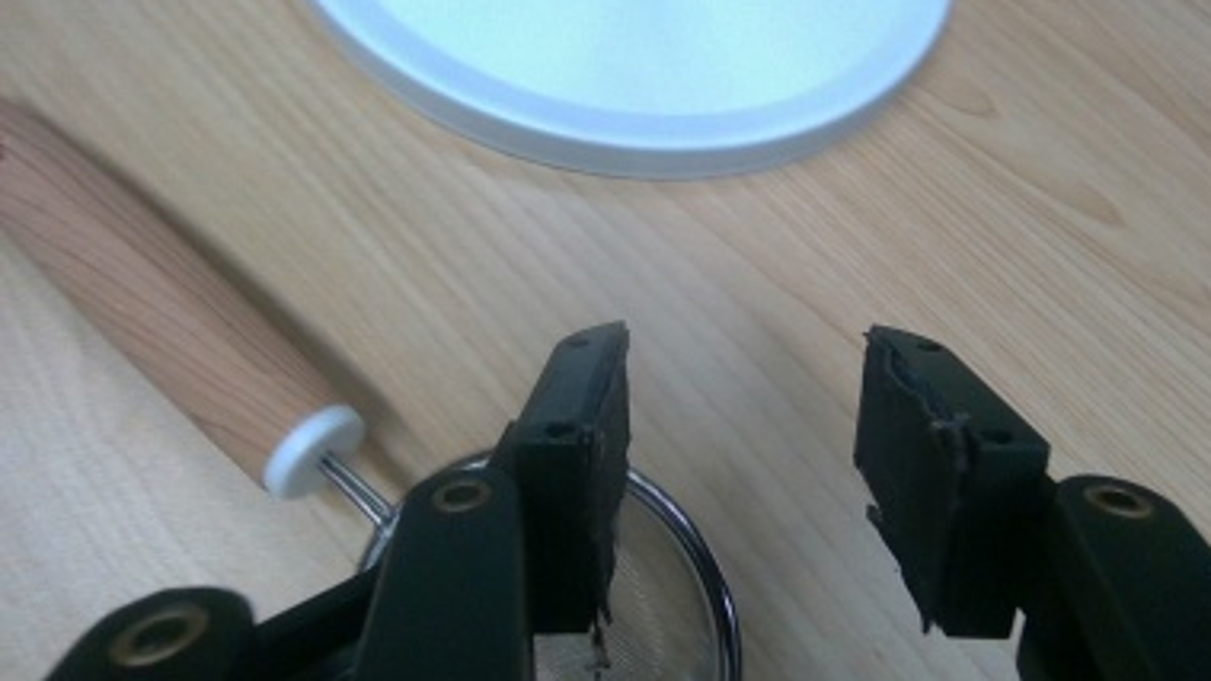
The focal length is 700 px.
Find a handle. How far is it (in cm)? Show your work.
Pixel: (151, 321)
Edge pixels: (96, 324), (181, 237)
Apparent size = √((181 - 96)² + (324 - 237)²) = 122 px
Actual size ≈ 2.4 cm
Depth = focal length × actual size / apparent size = 700 × 2.4 / 122 = 13.8 cm
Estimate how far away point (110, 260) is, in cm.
14.1
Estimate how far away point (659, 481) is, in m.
0.154
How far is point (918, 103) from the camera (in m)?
0.209
